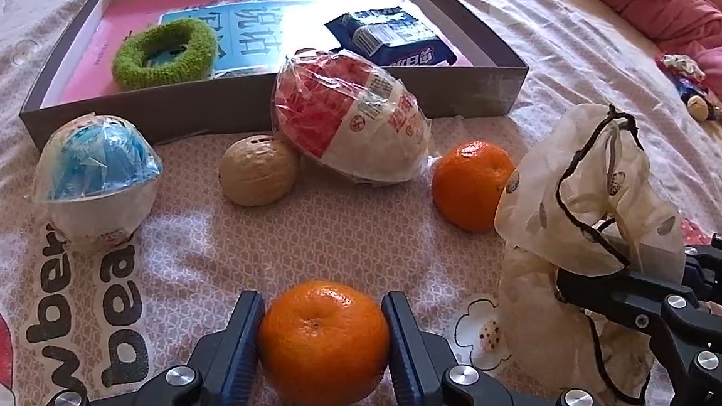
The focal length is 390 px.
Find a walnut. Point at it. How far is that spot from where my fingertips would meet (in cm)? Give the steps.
Where the fingertips would meet: at (325, 302), depth ≈ 13.1 cm
Walnut: at (259, 171), depth ≈ 14.8 cm
Ahead = object depth - fingertip depth = 14.8 - 13.1 = 1.7 cm
Right of the fingertips ≈ -2.6 cm
Down from the fingertips ≈ -4.6 cm
Total distance = √(ahead² + right² + down²) = √(1.7² + (-2.6)² + (-4.6)²) = 5.6 cm
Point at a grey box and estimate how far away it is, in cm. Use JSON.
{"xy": [483, 85], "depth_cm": 21.4}
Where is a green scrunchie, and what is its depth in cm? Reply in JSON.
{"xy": [164, 53], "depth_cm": 23.8}
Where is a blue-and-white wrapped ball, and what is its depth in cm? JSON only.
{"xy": [98, 173], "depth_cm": 10.7}
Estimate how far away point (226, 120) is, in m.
0.19
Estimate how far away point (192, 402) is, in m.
0.07
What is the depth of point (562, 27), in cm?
37.0
